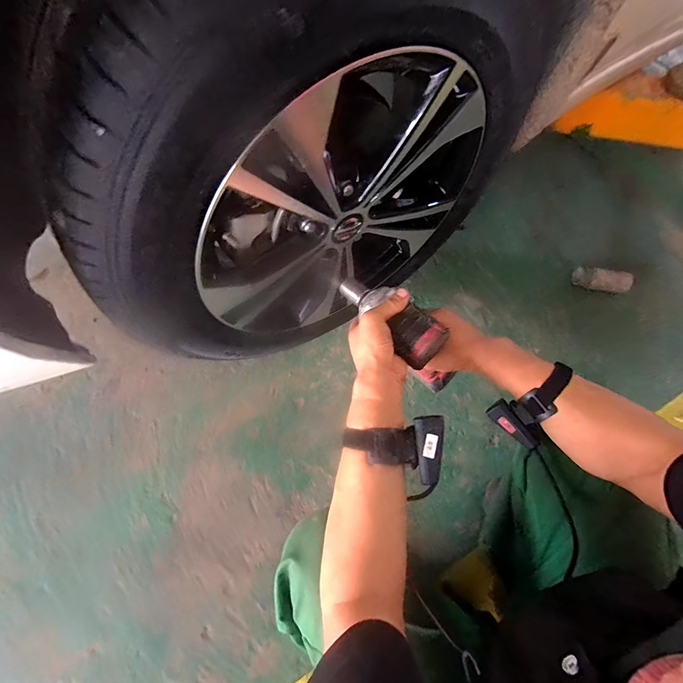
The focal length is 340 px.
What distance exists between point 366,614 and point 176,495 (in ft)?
1.844

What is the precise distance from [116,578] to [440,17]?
0.941 m

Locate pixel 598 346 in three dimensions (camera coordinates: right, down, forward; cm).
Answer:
(68.8, 1.4, 90.8)

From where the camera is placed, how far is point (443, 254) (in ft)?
3.187

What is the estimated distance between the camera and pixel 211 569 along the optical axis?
25.50 inches

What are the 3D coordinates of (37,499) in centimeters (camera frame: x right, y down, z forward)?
(-61.8, 32.1, 68.9)

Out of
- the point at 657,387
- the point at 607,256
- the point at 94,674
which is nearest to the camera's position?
the point at 94,674

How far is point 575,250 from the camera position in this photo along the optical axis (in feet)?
3.349

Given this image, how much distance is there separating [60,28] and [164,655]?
856 mm

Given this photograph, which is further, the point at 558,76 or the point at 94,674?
the point at 94,674

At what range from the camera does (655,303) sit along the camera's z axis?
940 mm

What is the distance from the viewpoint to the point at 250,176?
0.306 m

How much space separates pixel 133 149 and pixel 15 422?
0.827m

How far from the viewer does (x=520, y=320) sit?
883 mm

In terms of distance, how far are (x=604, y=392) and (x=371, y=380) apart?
0.911 feet

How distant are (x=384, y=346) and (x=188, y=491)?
573 millimetres

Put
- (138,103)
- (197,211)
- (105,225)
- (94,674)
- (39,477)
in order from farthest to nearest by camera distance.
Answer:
1. (39,477)
2. (94,674)
3. (197,211)
4. (105,225)
5. (138,103)

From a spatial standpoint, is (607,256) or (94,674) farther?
(607,256)

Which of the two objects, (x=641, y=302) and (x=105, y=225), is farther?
(x=641, y=302)

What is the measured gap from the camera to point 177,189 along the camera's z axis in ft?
0.881

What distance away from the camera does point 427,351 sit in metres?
0.411

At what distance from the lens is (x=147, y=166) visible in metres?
0.242

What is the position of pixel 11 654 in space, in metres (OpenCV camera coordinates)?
(-0.575, 0.545, 0.590)
